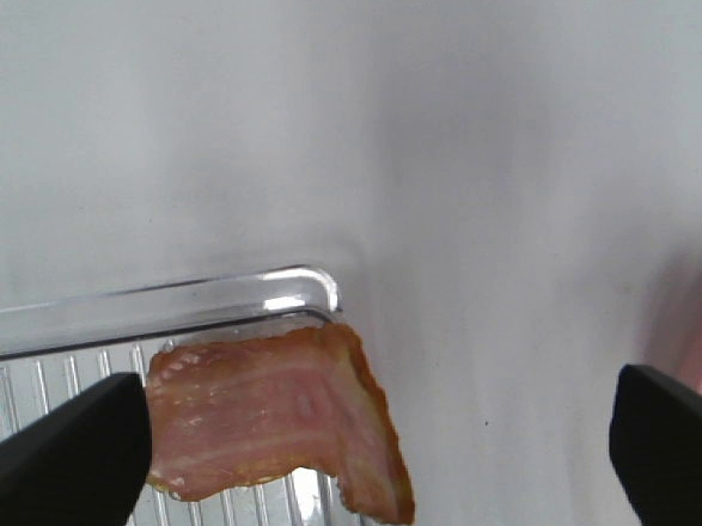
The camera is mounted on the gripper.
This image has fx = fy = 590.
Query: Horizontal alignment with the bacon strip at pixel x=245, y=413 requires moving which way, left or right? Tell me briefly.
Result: Should be left.
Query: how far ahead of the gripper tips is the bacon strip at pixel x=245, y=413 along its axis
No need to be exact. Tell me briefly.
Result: Approx. 6 centimeters.
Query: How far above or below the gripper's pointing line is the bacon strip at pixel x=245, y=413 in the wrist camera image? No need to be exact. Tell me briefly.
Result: Estimate: 4 centimeters down.
